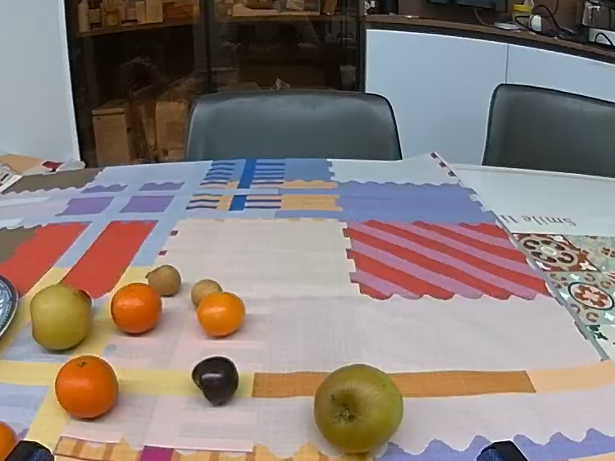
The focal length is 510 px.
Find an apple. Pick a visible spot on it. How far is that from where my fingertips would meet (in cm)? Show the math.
Where the fingertips would meet: at (270, 434), depth: about 12.9 cm
Apple: at (357, 407), depth: about 25.4 cm
Ahead = object depth - fingertip depth = 25.4 - 12.9 = 12.5 cm
Right of the fingertips: about 4.6 cm
Down from the fingertips: about 2.1 cm
Total distance = sqrt(ahead^2 + right^2 + down^2) = sqrt(12.5^2 + 4.6^2 + 2.1^2) = 13.5 cm
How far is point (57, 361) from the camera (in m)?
0.35
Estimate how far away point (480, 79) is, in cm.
114.9
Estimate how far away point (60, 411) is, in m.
0.30
